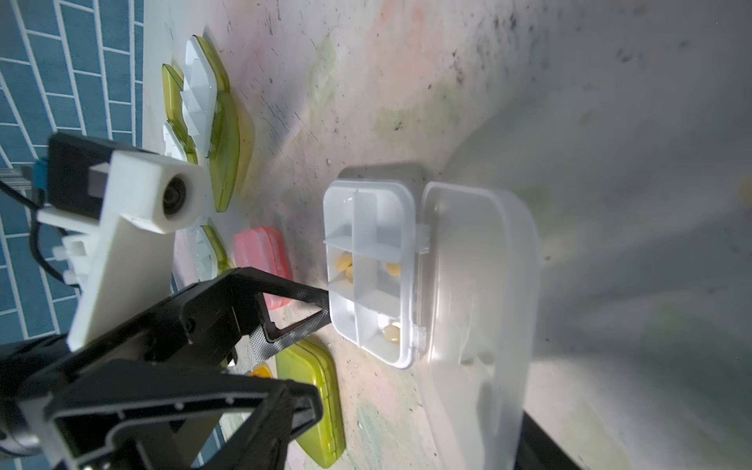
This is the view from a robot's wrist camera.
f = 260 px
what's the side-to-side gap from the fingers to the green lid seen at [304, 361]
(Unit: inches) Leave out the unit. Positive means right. -2.4
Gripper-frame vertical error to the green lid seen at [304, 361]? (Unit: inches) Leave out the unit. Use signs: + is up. -3.5
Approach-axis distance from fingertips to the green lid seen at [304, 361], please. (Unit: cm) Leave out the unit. 8.9
